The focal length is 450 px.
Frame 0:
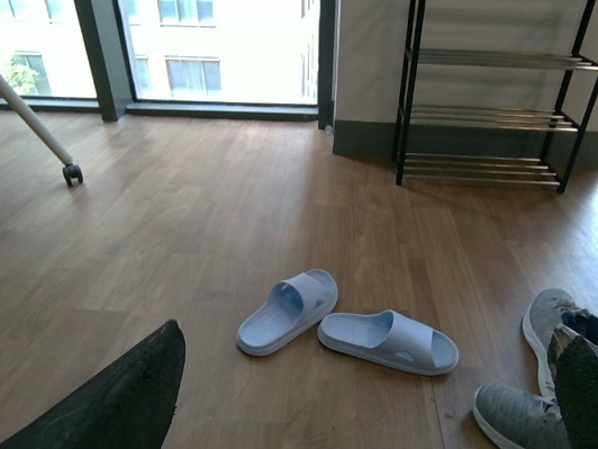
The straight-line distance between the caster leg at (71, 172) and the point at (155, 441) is 141 cm.
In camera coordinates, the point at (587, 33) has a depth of 122 cm.
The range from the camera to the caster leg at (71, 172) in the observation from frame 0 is 133 cm.
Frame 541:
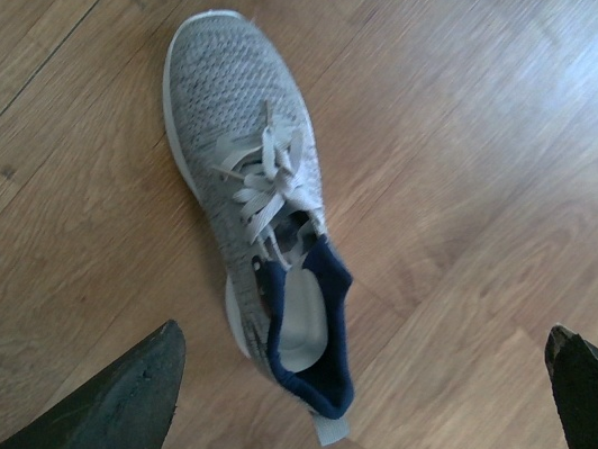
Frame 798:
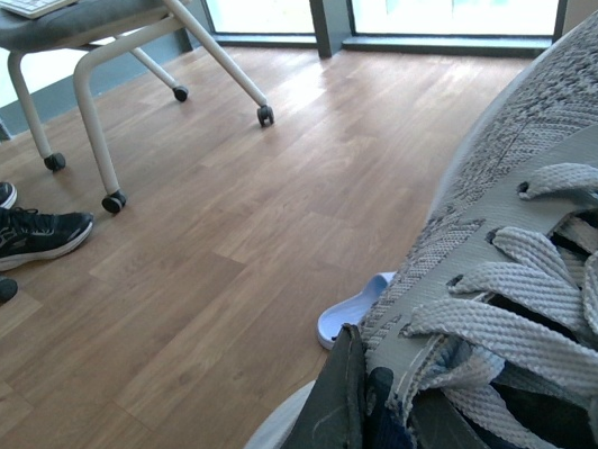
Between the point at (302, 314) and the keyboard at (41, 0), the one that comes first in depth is the point at (302, 314).
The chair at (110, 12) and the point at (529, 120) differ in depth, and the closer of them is the point at (529, 120).
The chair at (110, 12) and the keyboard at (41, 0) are 15 cm apart.
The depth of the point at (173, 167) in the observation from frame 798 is 136 cm.
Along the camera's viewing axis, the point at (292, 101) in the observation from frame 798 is 154 cm out.
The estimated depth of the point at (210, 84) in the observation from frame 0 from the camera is 215 cm.
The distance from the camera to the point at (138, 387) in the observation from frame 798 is 73 cm.
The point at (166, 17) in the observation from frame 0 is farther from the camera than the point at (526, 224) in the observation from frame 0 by 94 cm.
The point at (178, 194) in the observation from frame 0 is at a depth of 126 cm.
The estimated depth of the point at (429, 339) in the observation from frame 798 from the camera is 8 cm.
